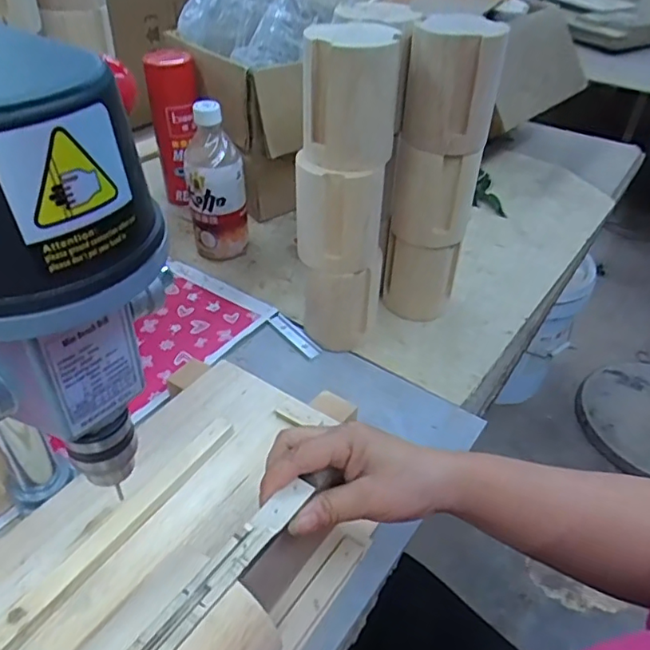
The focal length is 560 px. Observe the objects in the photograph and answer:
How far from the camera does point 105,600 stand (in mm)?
363

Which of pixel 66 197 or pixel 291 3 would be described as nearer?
pixel 66 197

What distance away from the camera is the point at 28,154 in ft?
0.520

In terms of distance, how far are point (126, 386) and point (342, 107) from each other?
29.6 centimetres

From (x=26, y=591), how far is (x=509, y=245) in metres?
0.660

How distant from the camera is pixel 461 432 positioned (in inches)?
20.45

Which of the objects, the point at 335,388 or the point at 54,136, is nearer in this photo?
the point at 54,136

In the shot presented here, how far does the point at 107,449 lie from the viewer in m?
0.275

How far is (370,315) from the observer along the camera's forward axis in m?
0.598

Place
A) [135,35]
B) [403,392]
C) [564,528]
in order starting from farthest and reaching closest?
[135,35], [403,392], [564,528]

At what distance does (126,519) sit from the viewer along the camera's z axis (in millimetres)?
411

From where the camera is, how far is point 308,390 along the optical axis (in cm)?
57.2

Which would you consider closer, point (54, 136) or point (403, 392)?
point (54, 136)

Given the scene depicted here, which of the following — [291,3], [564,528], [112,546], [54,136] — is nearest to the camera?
[54,136]

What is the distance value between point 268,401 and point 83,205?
339mm

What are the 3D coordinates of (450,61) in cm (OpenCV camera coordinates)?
(10.0, -21.0, 44.8)

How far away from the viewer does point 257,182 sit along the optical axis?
757 mm

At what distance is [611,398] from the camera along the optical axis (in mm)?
1456

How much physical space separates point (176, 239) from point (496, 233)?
439 millimetres

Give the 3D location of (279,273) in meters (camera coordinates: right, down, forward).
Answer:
(-0.056, -0.064, 0.696)

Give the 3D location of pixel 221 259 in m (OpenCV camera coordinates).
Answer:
(-0.132, -0.084, 0.714)

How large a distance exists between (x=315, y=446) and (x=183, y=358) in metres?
0.288

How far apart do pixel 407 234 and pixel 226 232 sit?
23.9 centimetres
